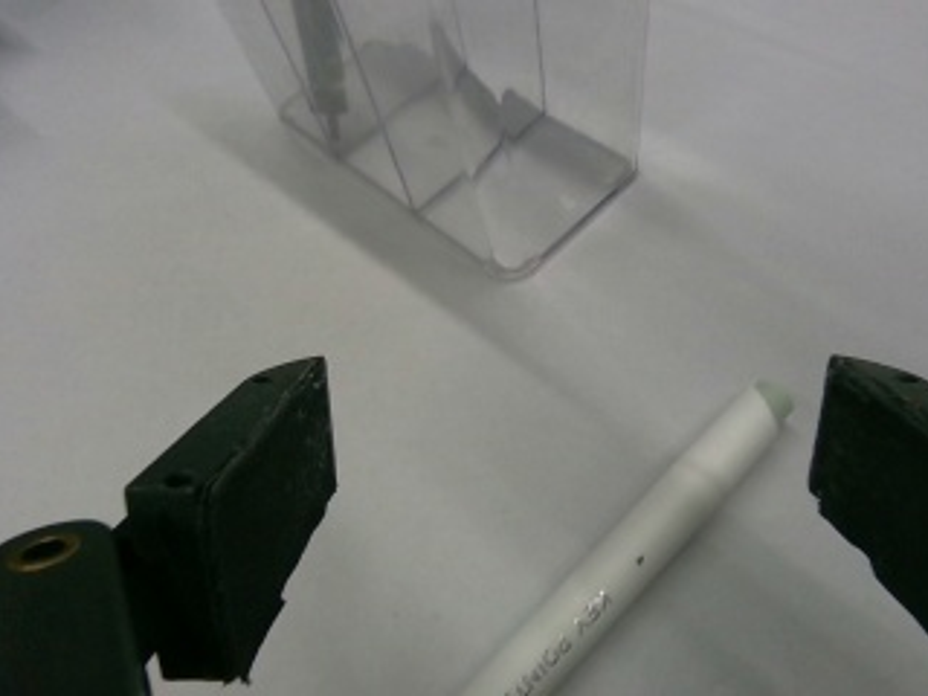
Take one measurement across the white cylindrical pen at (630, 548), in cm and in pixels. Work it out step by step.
Real size ~ 1.3 cm
Edges: (611, 531), (655, 572)
Size in the image = sqrt((655 - 611)**2 + (572 - 531)**2) = 60 px
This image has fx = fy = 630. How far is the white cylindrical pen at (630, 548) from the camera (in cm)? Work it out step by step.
Distance = focal length * real size / size in the image = 630 * 1.3 / 60 = 13.7 cm
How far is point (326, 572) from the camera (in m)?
0.145
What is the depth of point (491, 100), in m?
0.131
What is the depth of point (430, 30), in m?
0.115
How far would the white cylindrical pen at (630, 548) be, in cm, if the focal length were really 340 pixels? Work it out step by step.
Distance = focal length * real size / size in the image = 340 * 1.3 / 60 = 7.4 cm
